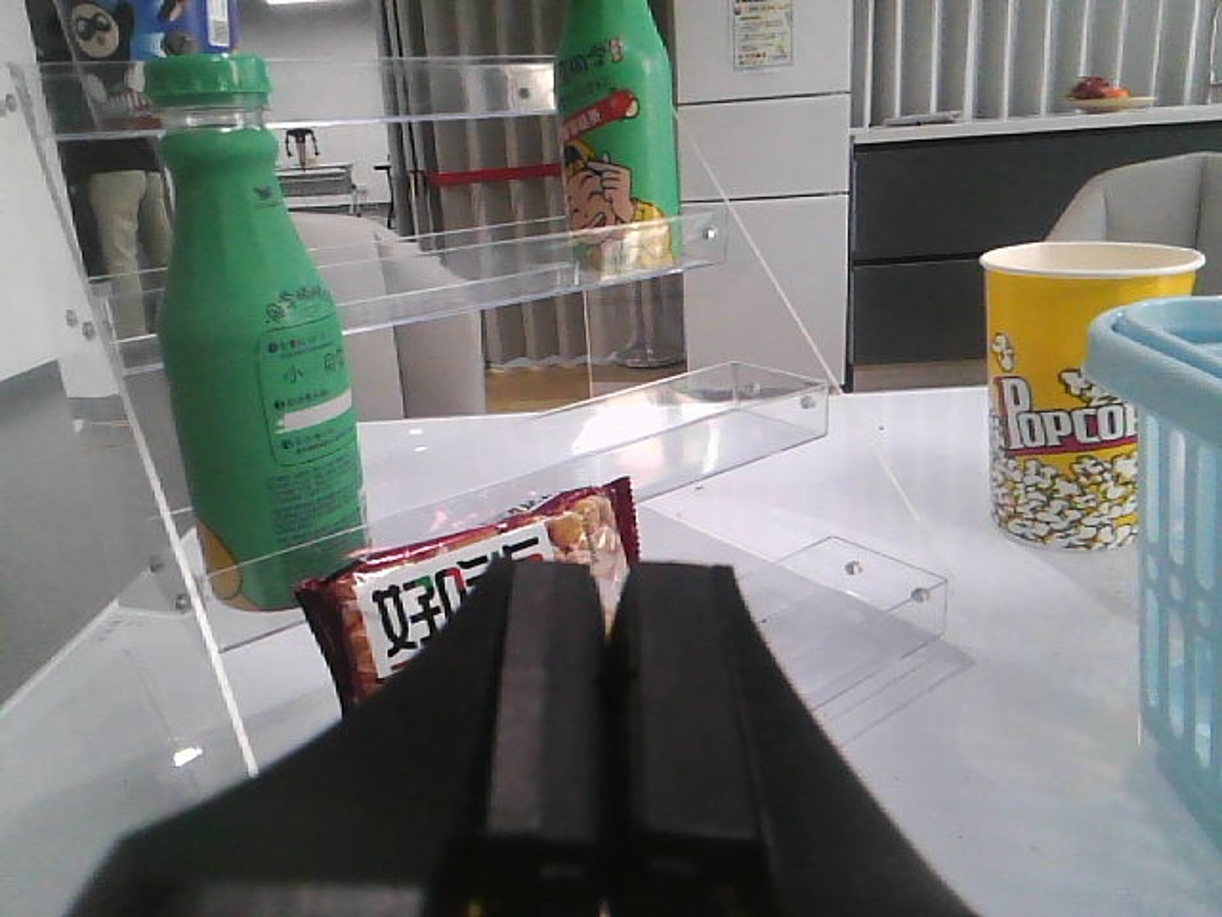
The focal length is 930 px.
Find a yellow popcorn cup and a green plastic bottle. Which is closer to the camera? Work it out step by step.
Yellow popcorn cup: pixel (1058, 392), depth ~ 55.6 cm
Green plastic bottle: pixel (251, 365), depth ~ 33.9 cm
Comparison: 33.9 < 55.6
Answer: green plastic bottle
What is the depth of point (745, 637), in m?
0.10
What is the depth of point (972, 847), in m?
0.36
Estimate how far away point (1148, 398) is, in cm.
31.7
